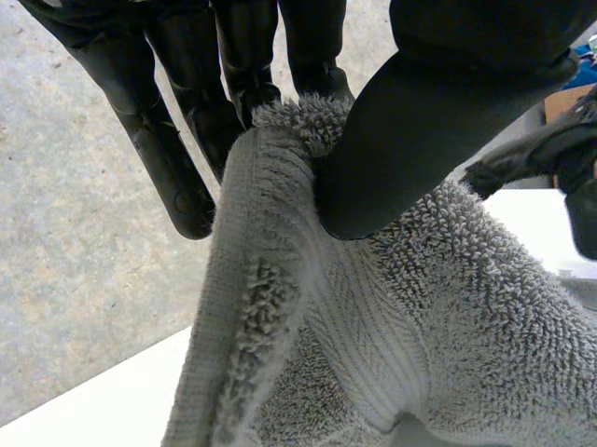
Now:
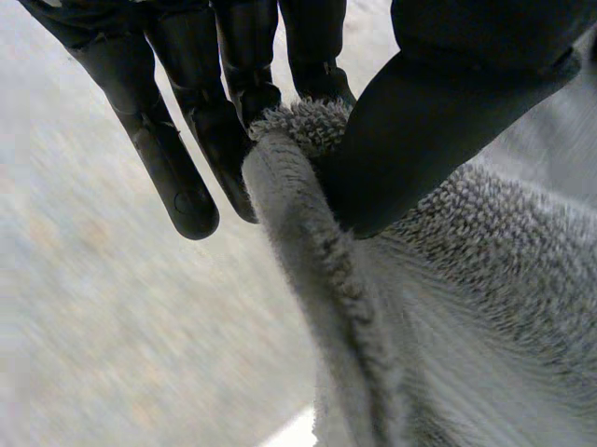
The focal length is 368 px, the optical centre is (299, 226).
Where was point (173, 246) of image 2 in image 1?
[78, 162]
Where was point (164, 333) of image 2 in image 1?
[60, 240]
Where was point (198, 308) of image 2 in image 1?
[96, 222]
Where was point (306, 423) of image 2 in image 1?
[185, 333]
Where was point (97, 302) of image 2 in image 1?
out of view
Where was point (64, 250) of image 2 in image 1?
out of view
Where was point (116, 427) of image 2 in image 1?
[3, 315]
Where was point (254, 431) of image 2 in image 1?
[137, 335]
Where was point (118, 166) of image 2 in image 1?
[25, 74]
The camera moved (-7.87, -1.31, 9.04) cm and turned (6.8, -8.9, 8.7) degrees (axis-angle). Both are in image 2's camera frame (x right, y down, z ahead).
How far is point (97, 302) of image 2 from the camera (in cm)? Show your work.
In image 1: out of view, so can't triangulate
Depth by eye ≈ 50.1 cm
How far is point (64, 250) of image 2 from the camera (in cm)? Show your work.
In image 1: out of view, so can't triangulate
Depth by eye ≈ 49.4 cm
